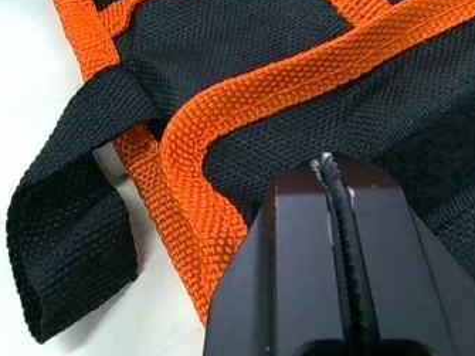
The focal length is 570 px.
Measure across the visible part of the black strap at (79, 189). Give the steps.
Actual size ≈ 5.1 cm
Endpoints: (60, 331), (95, 75)
Apparent size = sqrt((95 - 60)^2 + (331 - 75)^2) = 258 px
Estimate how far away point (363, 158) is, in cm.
10.3
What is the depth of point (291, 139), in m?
0.108
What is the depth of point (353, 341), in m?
0.063
